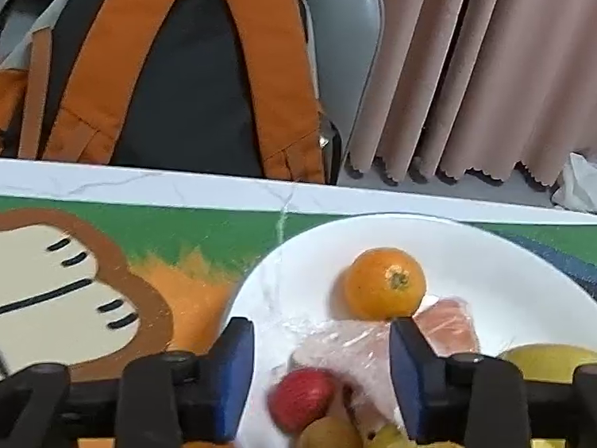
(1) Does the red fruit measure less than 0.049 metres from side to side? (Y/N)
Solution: Y
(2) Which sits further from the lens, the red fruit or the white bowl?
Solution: white bowl
